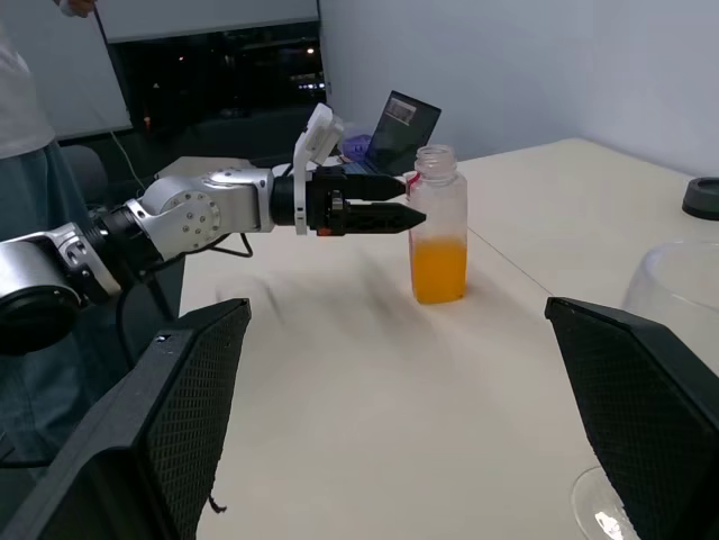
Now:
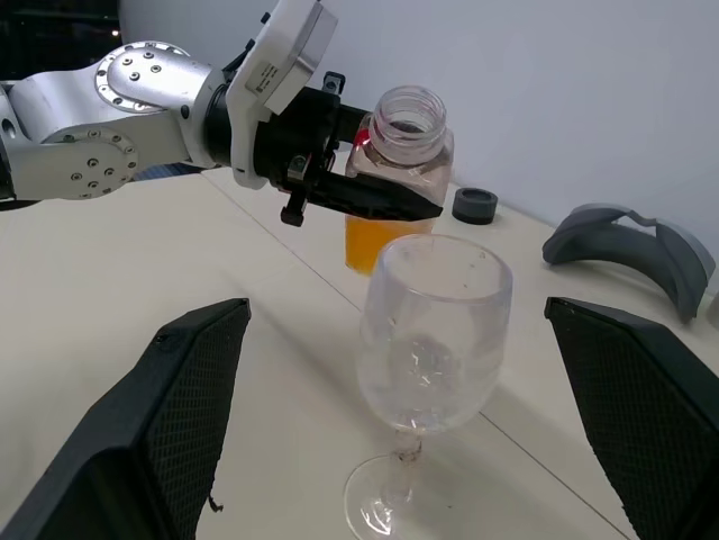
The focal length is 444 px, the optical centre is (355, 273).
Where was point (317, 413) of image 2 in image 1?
[532, 419]
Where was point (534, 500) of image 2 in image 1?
out of view
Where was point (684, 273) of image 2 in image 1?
out of view
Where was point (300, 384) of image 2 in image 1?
[512, 388]
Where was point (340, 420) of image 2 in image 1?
[558, 429]
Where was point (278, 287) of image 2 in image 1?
[482, 289]
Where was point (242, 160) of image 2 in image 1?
moved
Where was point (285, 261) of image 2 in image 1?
[488, 263]
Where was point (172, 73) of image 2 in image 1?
moved
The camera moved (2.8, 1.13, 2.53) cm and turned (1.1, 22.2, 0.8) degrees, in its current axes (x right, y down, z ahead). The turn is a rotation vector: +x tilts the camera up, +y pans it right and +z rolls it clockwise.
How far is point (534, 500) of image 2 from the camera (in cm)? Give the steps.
Match in image 1: out of view, so can't triangulate
Depth by eye: about 27.6 cm
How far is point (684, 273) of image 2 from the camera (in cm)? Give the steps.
Match in image 1: out of view, so can't triangulate
Depth by eye: about 44.6 cm
